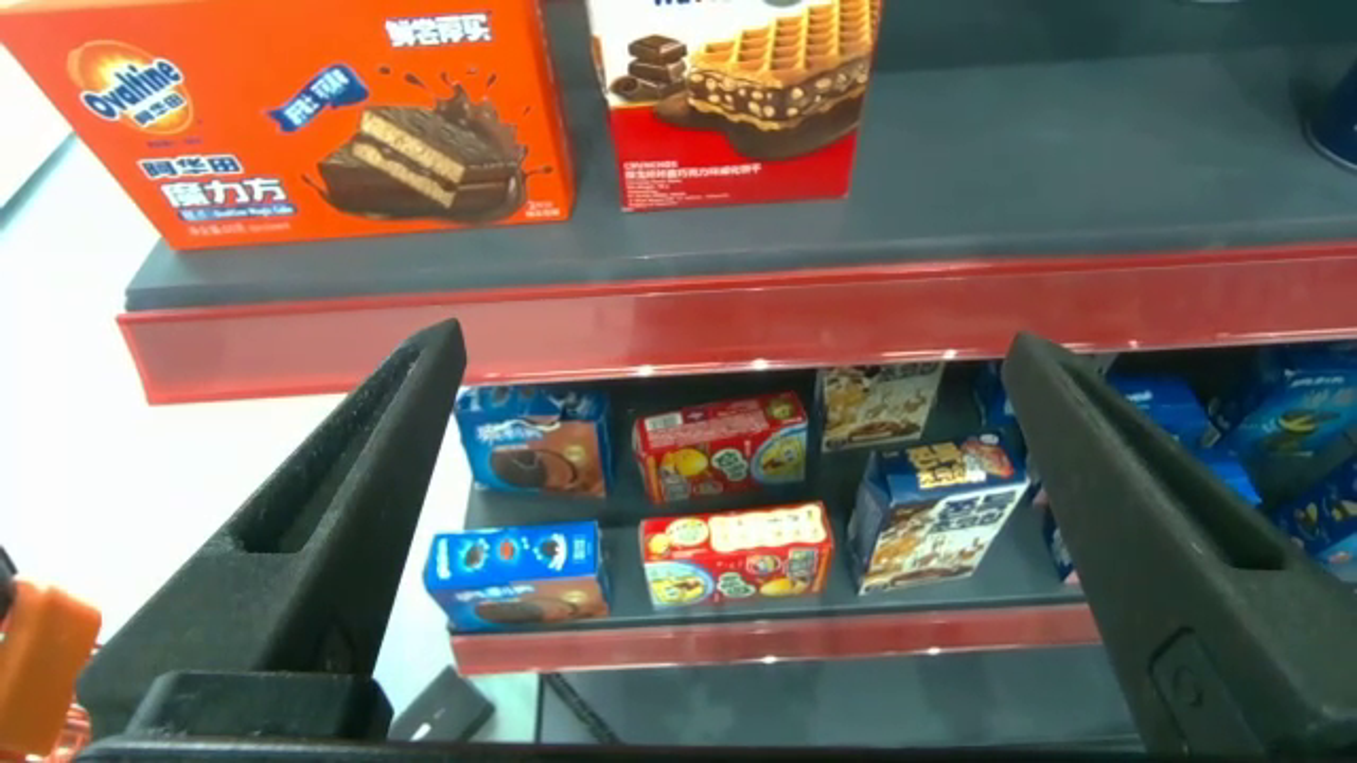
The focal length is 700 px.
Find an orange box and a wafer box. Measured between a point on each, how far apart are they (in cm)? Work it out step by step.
Orange box: pixel (319, 117), depth ≈ 23.3 cm
Wafer box: pixel (730, 96), depth ≈ 23.9 cm
Gap in the image plane ≈ 14.0 cm
Depth gap = 23.9 − 23.3 = 0.6 cm
Straight-line distance = √(gap in the image plane² + depth gap²) = √(14.0² + 0.6²) = 14.0 cm
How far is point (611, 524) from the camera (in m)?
0.624
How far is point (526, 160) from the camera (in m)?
0.251
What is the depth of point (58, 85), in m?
0.221
